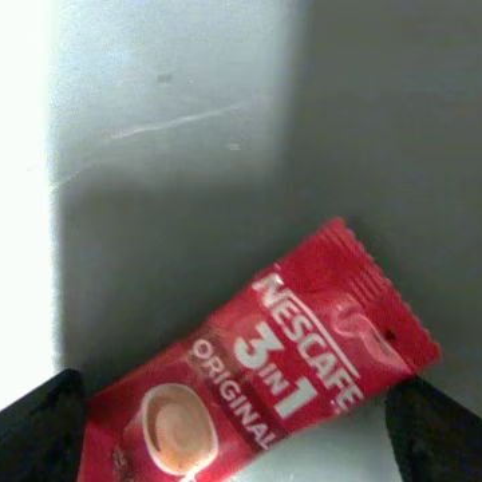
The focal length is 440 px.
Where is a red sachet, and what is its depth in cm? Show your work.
Position in the image: (315, 339)
Endpoints: (197, 330), (279, 440)
Size in the image = sqrt((279 - 197)**2 + (440 - 330)**2) = 137 px
True size ~ 2.7 cm
Depth = focal length * true size / size in the image = 440 * 2.7 / 137 = 8.7 cm
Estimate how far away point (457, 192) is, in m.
0.087
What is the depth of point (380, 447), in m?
0.097
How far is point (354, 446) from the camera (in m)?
0.097
